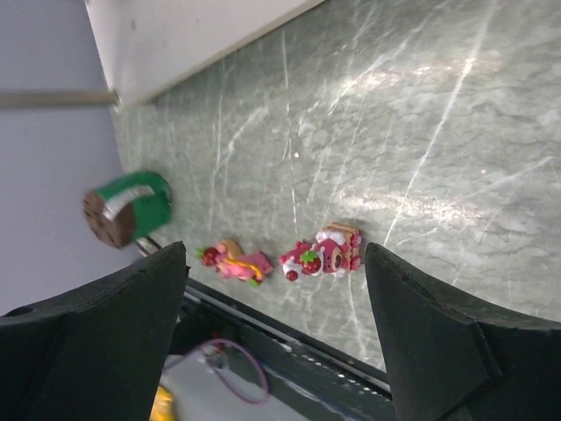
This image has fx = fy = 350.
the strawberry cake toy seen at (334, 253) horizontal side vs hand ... right
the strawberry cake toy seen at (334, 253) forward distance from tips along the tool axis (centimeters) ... 11
